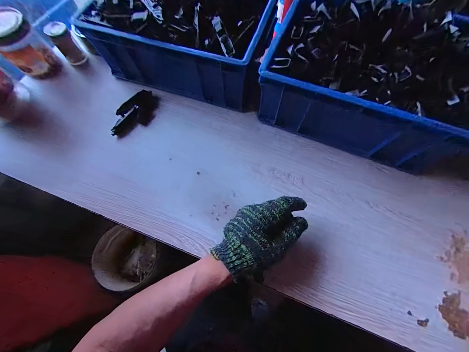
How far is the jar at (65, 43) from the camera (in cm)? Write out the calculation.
Edge pixels: (49, 22), (84, 63)
Physical size ≈ 13.1 cm
Size in the image = sqrt((84 - 49)^2 + (63 - 22)^2) = 54 px
Focal length ≈ 200 px
Depth = focal length * physical size / size in the image = 200 * 13.1 / 54 = 48.5 cm
